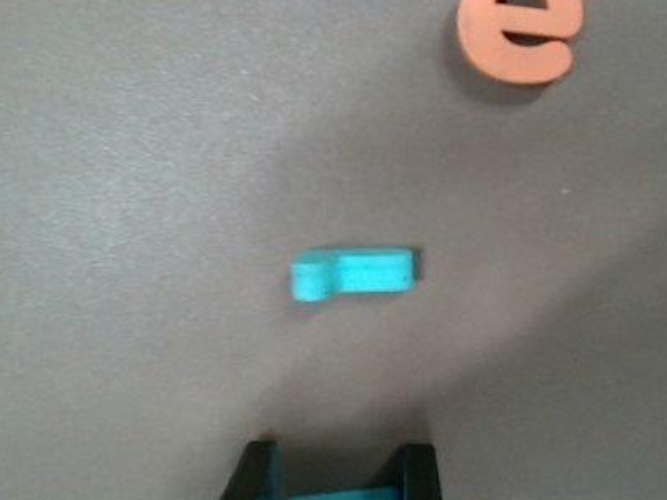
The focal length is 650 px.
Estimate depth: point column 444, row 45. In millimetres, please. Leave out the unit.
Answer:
139
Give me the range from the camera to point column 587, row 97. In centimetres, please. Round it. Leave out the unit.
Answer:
14
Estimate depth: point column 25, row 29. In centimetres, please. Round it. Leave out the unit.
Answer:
15
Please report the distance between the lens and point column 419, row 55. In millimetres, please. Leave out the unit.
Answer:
140
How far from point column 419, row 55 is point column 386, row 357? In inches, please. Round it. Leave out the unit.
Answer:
3
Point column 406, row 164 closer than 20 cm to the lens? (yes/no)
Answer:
Yes
